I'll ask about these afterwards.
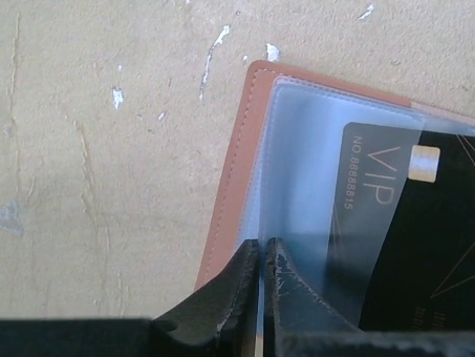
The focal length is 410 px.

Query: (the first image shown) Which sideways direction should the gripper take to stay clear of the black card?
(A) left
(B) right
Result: A
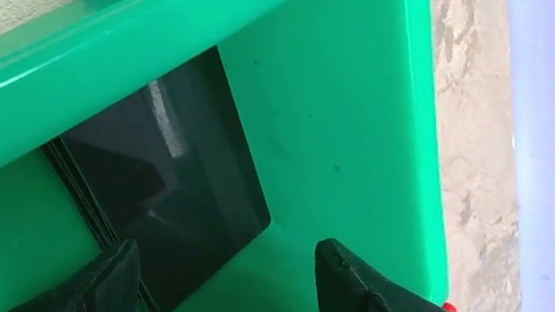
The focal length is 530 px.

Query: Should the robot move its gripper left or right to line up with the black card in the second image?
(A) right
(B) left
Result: B
